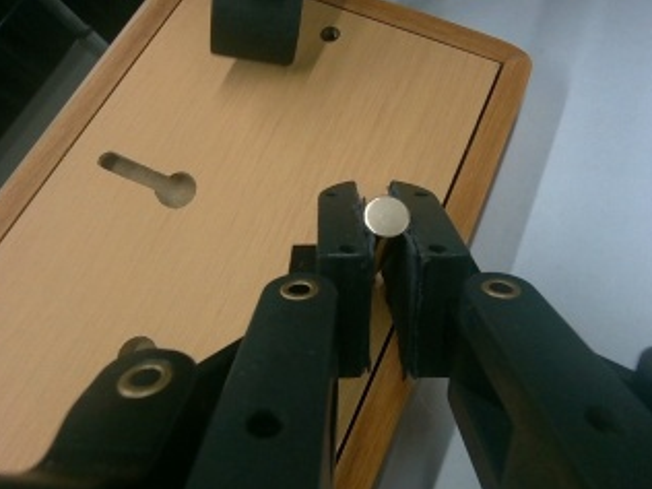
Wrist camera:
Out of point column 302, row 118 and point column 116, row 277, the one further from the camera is point column 302, row 118.
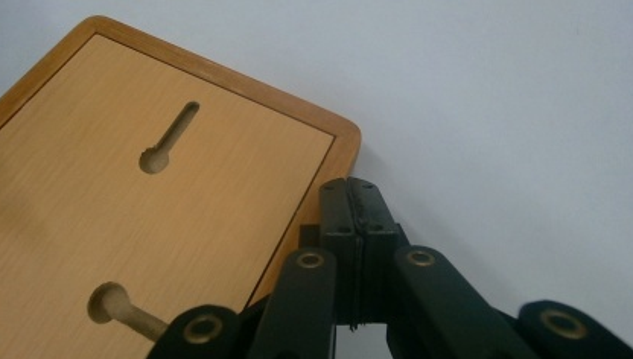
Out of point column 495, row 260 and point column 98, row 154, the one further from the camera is point column 495, row 260.
